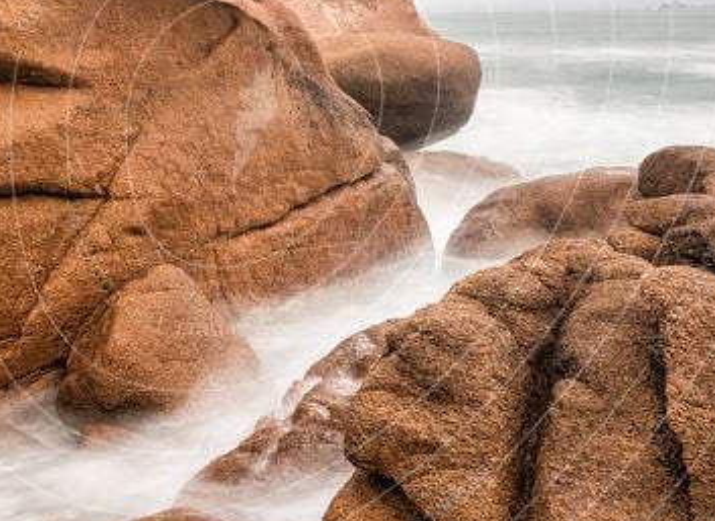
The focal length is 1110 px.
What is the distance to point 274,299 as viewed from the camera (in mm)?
9149

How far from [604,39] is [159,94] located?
58.0 m

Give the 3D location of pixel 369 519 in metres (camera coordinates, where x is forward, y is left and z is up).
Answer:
(4.31, -0.04, -0.98)

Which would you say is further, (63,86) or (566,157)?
(566,157)

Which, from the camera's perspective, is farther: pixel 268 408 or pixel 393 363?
pixel 268 408

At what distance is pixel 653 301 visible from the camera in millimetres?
4451

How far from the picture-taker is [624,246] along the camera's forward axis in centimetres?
574

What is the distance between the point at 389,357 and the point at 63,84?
418 cm

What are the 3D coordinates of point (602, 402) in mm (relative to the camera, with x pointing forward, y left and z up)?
(4243, -895, -516)

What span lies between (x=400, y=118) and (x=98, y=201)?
9.18 m

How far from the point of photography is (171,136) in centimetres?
832

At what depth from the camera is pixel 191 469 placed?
676 cm

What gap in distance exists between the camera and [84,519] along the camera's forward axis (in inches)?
245

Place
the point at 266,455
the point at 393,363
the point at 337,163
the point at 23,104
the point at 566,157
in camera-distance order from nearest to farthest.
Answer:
the point at 393,363, the point at 266,455, the point at 23,104, the point at 337,163, the point at 566,157

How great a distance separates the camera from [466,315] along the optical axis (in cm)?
463

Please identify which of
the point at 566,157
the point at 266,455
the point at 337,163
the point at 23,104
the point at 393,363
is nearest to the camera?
the point at 393,363

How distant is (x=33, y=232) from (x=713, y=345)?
4745mm

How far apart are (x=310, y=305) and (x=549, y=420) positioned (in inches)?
207

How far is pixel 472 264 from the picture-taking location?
35.7 ft

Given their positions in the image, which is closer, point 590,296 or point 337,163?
point 590,296

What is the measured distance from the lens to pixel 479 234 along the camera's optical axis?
1109 cm

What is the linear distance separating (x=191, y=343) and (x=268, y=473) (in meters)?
1.51

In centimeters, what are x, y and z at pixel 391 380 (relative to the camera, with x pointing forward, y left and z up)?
(447, -13, -47)
